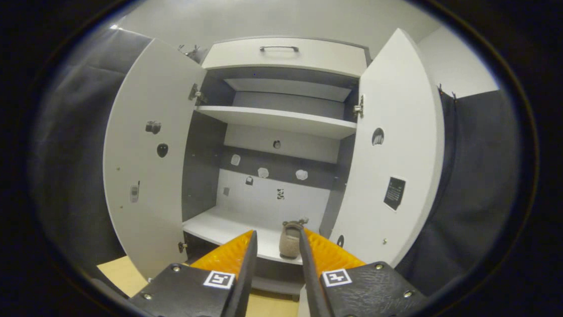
- The dark label at pixel [394, 192] vs the drawer at pixel [281, 55]: is the first one farther from the camera?
- No.
- What's the distance to point [165, 233] from the camera position (centimetres)? No need to be exact. Write numbers in words.
- Thirty-three centimetres.
- I'm trying to figure out if point [358, 133] or point [257, 153] is closer to the camera. Which?
- Point [358, 133].
- What's the z-distance of point [341, 166] from the camera (centimetres)? No need to be exact. Write numbers in words.
- Fifty-three centimetres.
- What depth would a depth sensor at the camera report for point [366, 108] (centimetres)? No need to be exact. Write numbers in words.
- Thirty centimetres.
